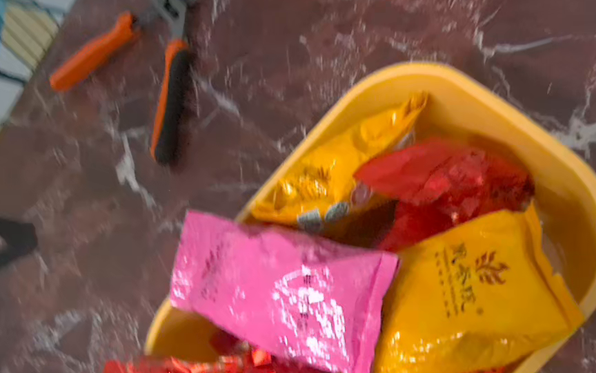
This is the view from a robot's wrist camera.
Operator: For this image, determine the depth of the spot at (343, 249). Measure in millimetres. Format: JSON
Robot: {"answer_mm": 217}
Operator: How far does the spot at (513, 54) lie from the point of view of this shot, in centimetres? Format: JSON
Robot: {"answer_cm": 30.3}
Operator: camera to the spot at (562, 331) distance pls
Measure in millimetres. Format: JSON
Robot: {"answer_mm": 166}
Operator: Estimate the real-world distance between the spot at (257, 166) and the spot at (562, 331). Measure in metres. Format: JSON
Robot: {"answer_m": 0.254}
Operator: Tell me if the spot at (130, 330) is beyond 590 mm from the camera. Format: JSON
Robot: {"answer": false}
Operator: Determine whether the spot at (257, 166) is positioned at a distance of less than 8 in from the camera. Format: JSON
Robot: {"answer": false}
